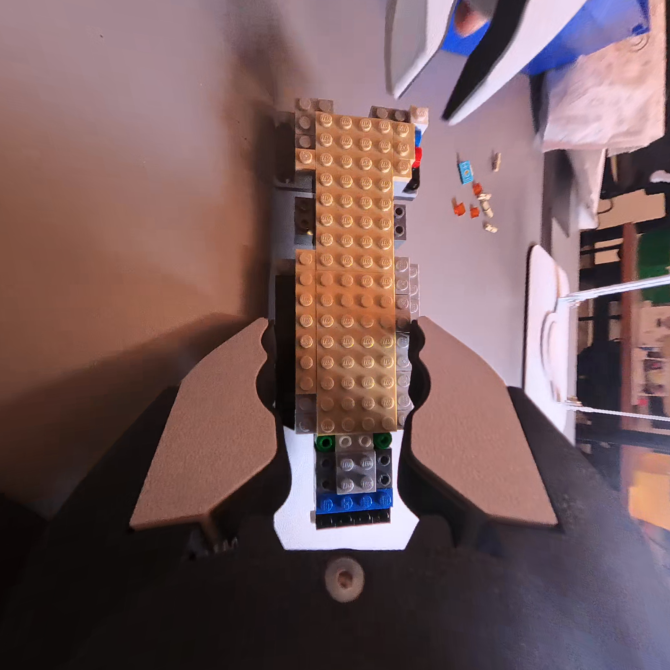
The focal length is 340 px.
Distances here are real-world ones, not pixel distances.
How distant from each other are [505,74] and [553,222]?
39.5 centimetres

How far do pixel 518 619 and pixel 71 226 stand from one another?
0.456 feet

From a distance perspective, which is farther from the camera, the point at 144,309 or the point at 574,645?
the point at 144,309

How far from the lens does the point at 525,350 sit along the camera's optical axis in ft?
1.202

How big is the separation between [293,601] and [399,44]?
16.2 centimetres

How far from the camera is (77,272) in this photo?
0.345 feet

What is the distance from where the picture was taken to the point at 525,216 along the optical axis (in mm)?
374

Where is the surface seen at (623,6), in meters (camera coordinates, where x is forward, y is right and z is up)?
(0.251, 0.215, 0.243)

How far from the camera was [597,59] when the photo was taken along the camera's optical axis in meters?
0.368

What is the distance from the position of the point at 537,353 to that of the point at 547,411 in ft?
0.255

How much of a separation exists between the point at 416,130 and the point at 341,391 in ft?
0.375

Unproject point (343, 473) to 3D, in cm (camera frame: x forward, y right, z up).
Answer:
(13.6, 0.4, -5.7)

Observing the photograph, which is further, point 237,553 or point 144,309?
point 144,309

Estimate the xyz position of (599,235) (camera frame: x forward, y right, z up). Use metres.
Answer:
(1.718, 1.368, 0.510)

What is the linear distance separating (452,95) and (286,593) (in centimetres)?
17.7

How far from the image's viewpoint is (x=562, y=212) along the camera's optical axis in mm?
482

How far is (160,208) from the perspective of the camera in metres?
0.121

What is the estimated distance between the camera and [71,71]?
106mm

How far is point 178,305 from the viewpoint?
0.124 meters

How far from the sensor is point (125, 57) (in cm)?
11.6
